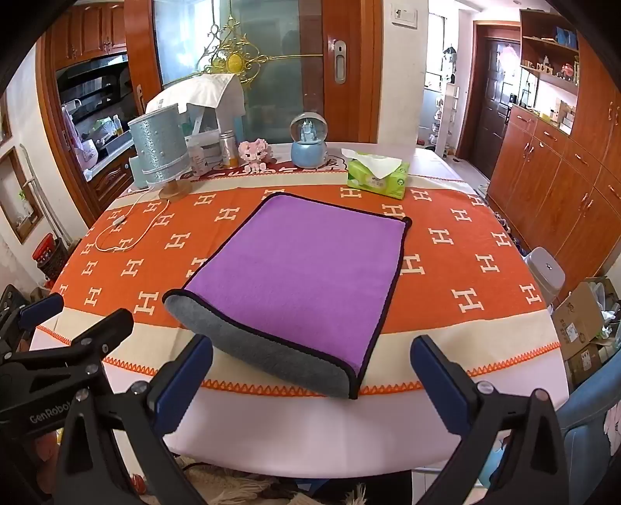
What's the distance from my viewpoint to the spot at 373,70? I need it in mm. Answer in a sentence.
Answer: In camera coordinates, the spot at 373,70 has a depth of 556 mm.
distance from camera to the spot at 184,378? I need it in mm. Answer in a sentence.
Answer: The distance from the camera to the spot at 184,378 is 83 mm.
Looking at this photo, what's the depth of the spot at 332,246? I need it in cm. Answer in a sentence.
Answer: Relative to the camera, the spot at 332,246 sits at a depth of 38.8 cm.
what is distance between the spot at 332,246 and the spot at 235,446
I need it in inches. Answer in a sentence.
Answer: The distance from the spot at 332,246 to the spot at 235,446 is 12.7 in.
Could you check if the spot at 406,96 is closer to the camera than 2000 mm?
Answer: Yep.
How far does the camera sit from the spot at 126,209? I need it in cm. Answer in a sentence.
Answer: The distance between the lens and the spot at 126,209 is 53.5 cm.
